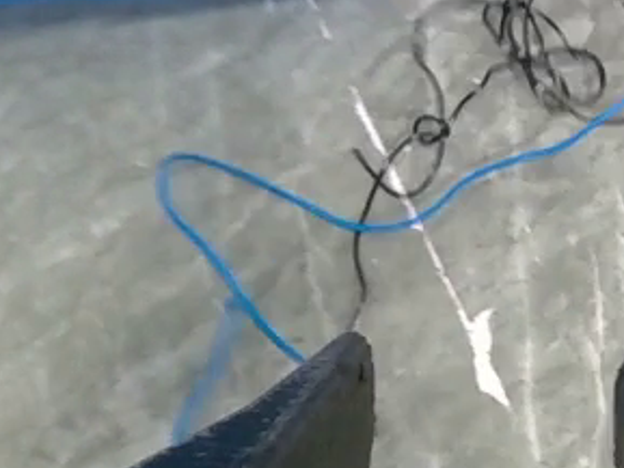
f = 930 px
Looking at this photo, what's the depth of the spot at pixel <63, 402>? Answer in a sentence.
Along the camera's viewing axis, the spot at pixel <63, 402> is 26.7cm out.
I need to know which of the spot at pixel <357, 404> and the spot at pixel <55, 406> is farther from the camera. Answer in a sentence.
Comparing how far the spot at pixel <357, 404> and the spot at pixel <55, 406> are from the camera, the farther is the spot at pixel <55, 406>.
Compute the depth of the spot at pixel <98, 117> in camera coordinates. Answer in a sentence.
The distance from the camera to the spot at pixel <98, 117> is 28.1cm.
the camera and the spot at pixel <463, 359> less than 20cm apart? Reply YES or NO.
NO
How long would a straight line from the spot at pixel <219, 164> to the spot at pixel <357, 404> be? Answer in a sentence.
Between the spot at pixel <219, 164> and the spot at pixel <357, 404>, the distance is 15.2cm.
What's the depth of the spot at pixel <219, 164> in this frame? Answer in a sentence.
From the viewpoint of this photo, the spot at pixel <219, 164> is 28.8cm away.
